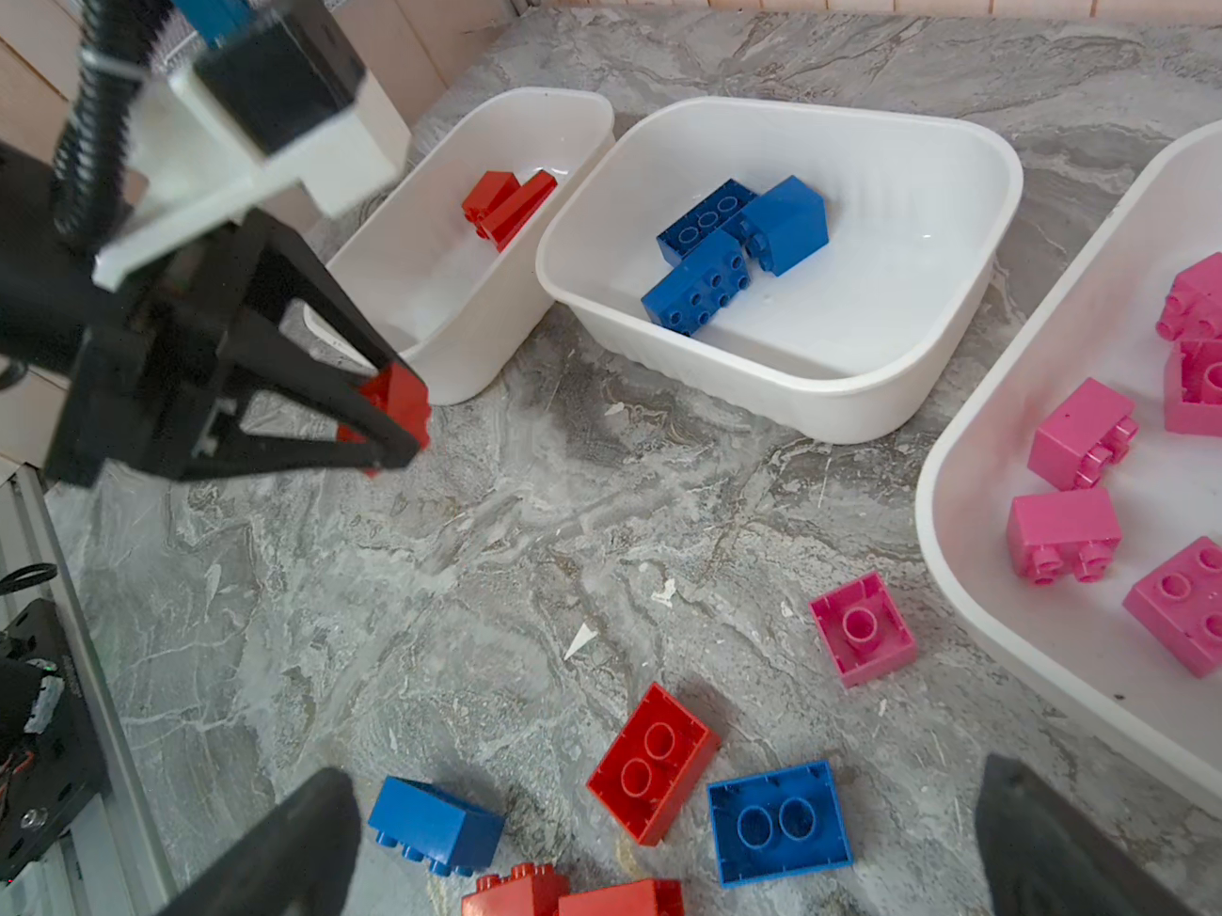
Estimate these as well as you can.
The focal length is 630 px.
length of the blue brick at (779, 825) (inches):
1.9
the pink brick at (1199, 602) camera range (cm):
21.9
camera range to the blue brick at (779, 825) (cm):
23.6
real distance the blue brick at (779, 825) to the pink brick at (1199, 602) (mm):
166
